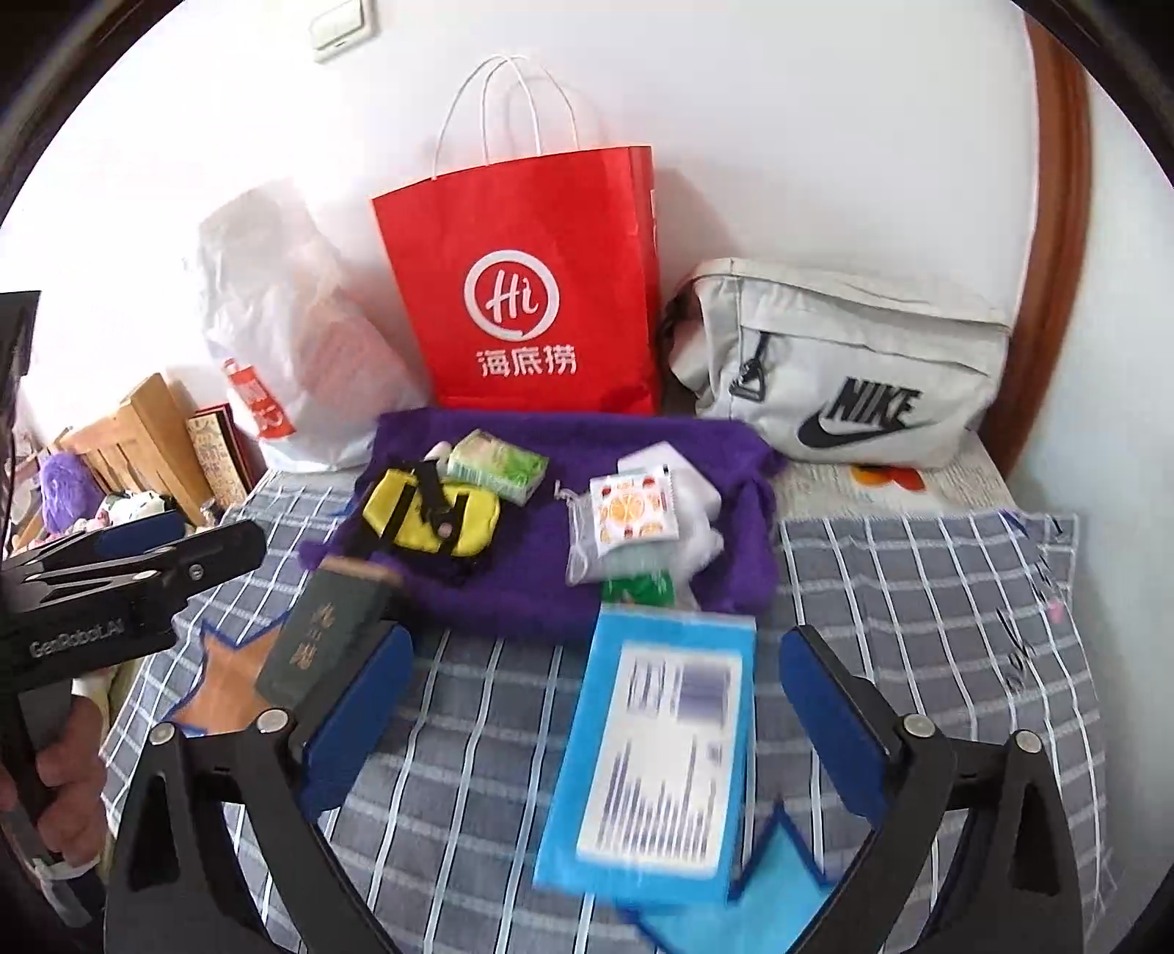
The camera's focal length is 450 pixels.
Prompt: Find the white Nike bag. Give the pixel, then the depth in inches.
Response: (844, 368), 13.0 inches

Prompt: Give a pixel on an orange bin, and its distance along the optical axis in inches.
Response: No orange bin in view

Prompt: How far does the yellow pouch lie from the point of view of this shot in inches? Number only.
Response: 13.5

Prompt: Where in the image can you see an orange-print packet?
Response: (635, 511)

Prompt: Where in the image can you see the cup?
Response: Not in this picture

